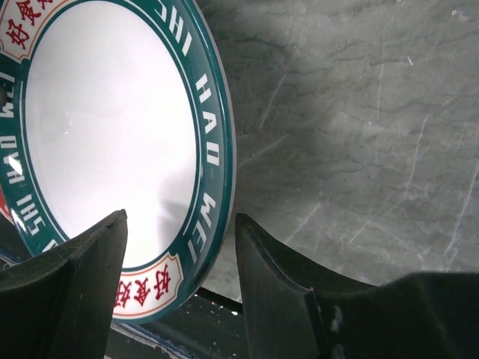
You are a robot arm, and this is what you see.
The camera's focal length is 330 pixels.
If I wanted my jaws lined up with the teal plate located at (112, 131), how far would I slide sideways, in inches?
Left 1.6 in
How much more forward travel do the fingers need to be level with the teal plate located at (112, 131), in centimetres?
5.7 cm
